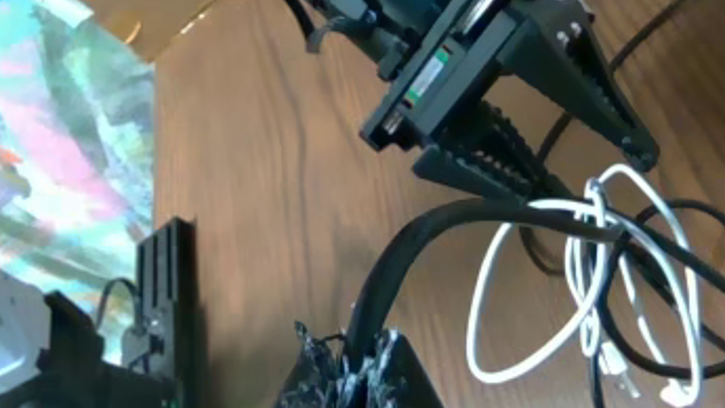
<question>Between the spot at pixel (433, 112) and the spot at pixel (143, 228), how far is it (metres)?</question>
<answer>Around 1.016m, point to point.</answer>
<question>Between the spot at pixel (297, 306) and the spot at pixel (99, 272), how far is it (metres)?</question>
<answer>Around 0.834m, point to point.</answer>
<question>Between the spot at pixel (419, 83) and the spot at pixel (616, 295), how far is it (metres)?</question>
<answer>Around 0.193m, point to point.</answer>
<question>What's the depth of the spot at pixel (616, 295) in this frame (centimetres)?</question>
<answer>The spot at pixel (616, 295) sits about 39.4cm away.</answer>
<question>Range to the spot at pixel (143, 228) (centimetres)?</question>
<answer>Depth: 120.4cm.</answer>
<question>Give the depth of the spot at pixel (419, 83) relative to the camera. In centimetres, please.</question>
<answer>I'd say 28.1cm.</answer>
